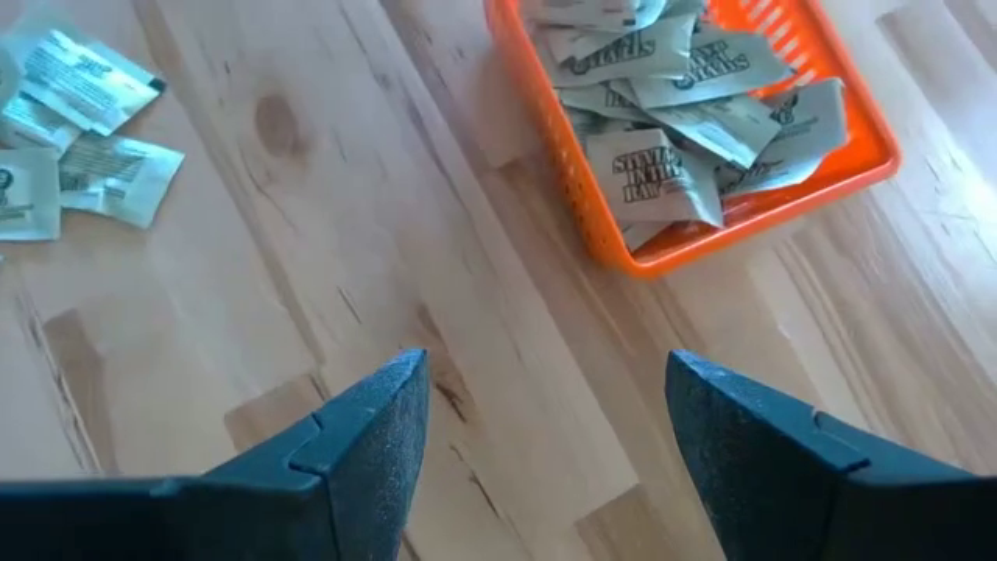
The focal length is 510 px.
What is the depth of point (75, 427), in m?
0.187
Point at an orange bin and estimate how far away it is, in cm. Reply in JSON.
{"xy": [764, 211], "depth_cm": 17.2}
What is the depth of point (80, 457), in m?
0.185
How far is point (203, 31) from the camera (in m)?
0.221
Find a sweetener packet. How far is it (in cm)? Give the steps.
Position in the image: (656, 181)
Edges: (655, 130), (655, 222)
Size in pixels = 222 - 130 = 92 px
Physical size: about 3.4 cm
Depth = focal length * physical size / size in pixels = 510 * 3.4 / 92 = 18.8 cm
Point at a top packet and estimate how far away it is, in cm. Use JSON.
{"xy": [84, 80], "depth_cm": 20.9}
